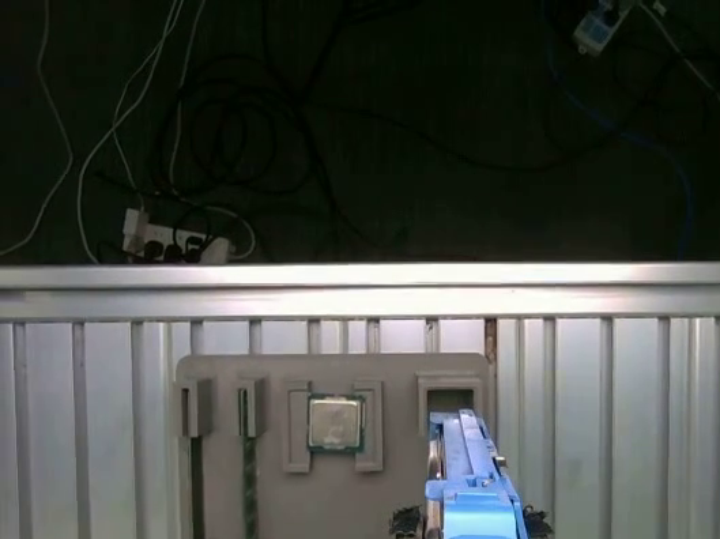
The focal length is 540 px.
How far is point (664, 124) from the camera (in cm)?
118.7
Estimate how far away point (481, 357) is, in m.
0.360
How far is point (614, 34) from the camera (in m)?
1.173
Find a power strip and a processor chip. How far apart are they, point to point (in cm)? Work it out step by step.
Power strip: pixel (140, 232), depth ≈ 114.8 cm
Processor chip: pixel (334, 415), depth ≈ 34.4 cm
Offset in the image plane ≈ 62.9 cm
Depth offset = 114.8 - 34.4 = 80.4 cm
Distance = sqrt(offset in the image plane^2 + depth offset^2) = sqrt(62.9^2 + 80.4^2) = 102.1 cm
